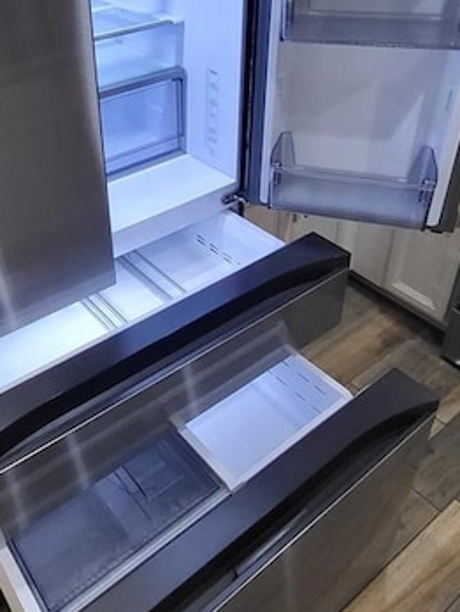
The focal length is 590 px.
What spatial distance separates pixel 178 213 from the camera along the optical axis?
1.34 metres

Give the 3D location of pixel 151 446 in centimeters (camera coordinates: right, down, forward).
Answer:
(-19, 31, 143)

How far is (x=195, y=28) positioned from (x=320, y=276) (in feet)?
2.12

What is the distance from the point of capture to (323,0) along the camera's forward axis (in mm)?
1287

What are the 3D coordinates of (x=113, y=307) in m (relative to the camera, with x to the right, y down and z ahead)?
(-0.25, -0.01, 1.26)

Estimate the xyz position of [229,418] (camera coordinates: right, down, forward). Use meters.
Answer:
(-0.01, 0.23, 1.39)

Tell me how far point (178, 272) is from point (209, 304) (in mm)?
275

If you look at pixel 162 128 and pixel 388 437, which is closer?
pixel 388 437

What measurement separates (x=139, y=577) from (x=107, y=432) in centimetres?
22

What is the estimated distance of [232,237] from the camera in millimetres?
1433

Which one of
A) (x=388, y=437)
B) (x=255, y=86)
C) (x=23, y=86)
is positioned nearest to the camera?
(x=23, y=86)

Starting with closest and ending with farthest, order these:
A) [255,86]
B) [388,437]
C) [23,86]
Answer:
[23,86]
[388,437]
[255,86]

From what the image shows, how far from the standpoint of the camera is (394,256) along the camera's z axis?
2.11 m

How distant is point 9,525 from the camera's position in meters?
1.00

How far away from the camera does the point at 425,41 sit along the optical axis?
1.24 m

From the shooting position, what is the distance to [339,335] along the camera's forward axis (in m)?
2.19

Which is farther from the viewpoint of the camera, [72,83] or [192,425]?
[192,425]

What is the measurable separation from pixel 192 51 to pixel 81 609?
114 centimetres

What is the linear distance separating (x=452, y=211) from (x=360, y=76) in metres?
0.38

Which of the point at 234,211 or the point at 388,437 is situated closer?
the point at 388,437

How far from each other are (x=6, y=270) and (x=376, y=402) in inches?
27.0

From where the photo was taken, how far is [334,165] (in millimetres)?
1535

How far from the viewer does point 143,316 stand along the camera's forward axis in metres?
1.20
